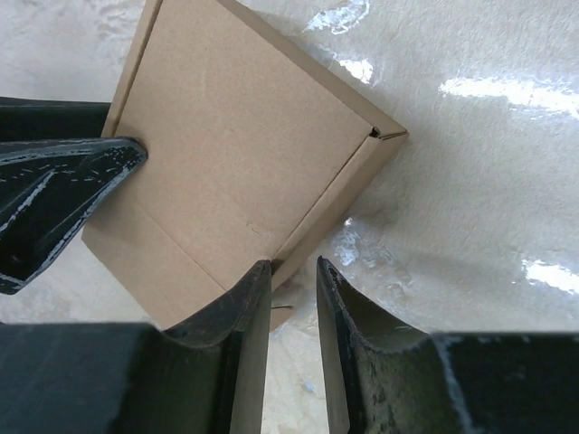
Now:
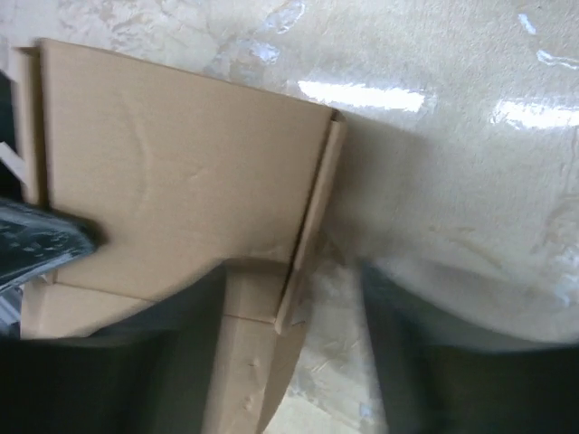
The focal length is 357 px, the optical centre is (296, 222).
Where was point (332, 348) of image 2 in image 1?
hidden
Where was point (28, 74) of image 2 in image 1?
moved
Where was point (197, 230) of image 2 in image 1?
moved
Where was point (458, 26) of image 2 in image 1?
[558, 43]
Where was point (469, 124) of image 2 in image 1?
[562, 145]
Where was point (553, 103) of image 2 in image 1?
out of view
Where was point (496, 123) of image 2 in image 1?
out of view
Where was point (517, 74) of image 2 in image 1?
out of view
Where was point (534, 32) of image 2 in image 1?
out of view
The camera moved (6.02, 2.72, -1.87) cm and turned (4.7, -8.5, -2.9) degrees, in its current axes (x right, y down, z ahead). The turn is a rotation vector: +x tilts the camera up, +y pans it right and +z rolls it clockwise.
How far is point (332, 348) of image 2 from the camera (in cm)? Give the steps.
Match in image 1: hidden, so can't triangulate
Depth by eye ~ 20.7 cm
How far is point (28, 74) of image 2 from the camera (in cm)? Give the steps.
Match in image 1: it moved, so can't triangulate
Depth by eye ~ 12.1 cm
